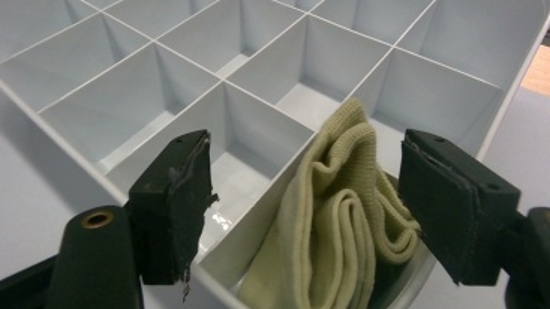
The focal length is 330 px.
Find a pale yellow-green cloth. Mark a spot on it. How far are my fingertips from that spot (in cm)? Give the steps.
Where the fingertips would meet: at (303, 158), depth ≈ 11.2 cm
Pale yellow-green cloth: at (345, 227), depth ≈ 10.3 cm
Ahead = object depth − fingertip depth = 10.3 − 11.2 = -0.9 cm
Right of the fingertips ≈ 1.3 cm
Down from the fingertips ≈ 2.1 cm
Distance = √(ahead² + right² + down²) = √((-0.9)² + 1.3² + 2.1²) = 2.6 cm
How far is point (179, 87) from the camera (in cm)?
22.2
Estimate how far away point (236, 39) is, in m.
0.262
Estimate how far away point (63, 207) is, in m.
0.196
